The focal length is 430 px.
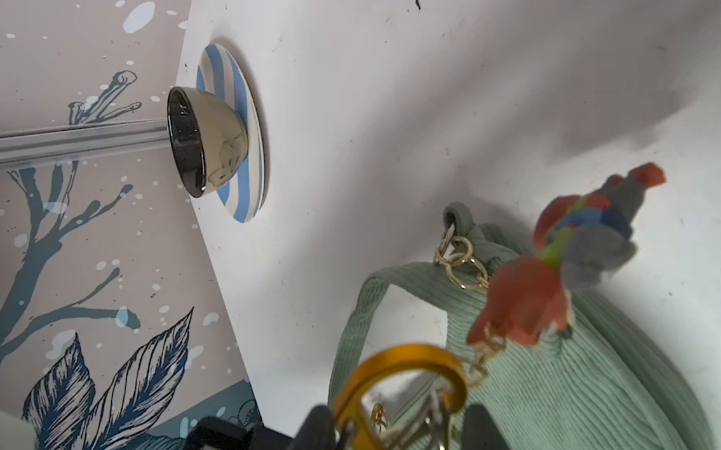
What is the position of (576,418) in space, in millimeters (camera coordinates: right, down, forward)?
(98, 80, 193)

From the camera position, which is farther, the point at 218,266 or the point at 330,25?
the point at 218,266

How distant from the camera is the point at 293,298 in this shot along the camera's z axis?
19.79 inches

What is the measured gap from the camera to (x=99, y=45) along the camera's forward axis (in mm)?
625

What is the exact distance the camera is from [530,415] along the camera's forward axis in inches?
9.16

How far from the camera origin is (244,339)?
0.702 meters

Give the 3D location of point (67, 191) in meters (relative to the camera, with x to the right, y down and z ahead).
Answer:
(-0.492, -0.057, 0.766)

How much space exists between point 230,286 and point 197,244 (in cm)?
17.6

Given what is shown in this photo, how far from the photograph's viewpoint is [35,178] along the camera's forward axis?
75.2 centimetres

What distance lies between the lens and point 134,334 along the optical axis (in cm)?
74.9

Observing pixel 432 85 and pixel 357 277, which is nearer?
pixel 432 85

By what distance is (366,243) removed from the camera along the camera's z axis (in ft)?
1.154

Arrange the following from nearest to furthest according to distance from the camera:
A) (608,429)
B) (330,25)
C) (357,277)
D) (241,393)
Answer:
(608,429)
(330,25)
(357,277)
(241,393)

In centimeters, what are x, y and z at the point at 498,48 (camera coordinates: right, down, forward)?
(7.1, -8.4, 20.6)

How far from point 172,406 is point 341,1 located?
674 millimetres

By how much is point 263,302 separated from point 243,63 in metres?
0.288

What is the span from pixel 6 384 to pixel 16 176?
0.300 m

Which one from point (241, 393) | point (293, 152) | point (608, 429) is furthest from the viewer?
point (241, 393)

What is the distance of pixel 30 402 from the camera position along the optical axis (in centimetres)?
67.2

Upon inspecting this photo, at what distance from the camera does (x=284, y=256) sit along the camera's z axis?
0.495 meters

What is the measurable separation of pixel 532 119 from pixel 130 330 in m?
0.741

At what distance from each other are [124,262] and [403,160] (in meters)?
0.654

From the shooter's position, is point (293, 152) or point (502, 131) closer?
point (502, 131)
